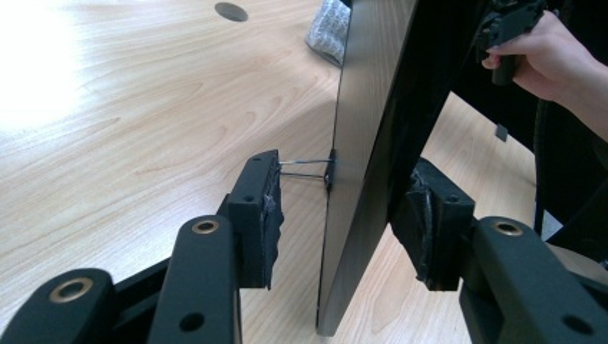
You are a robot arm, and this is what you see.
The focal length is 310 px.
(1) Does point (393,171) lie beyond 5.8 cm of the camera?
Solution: Yes.
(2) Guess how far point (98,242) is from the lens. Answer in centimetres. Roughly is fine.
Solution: 21 cm.
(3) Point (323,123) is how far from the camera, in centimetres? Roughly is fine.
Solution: 38 cm.
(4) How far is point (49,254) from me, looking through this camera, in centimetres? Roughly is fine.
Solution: 20 cm.
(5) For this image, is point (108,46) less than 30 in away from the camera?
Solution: Yes.
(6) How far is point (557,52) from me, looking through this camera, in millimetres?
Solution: 352 mm.
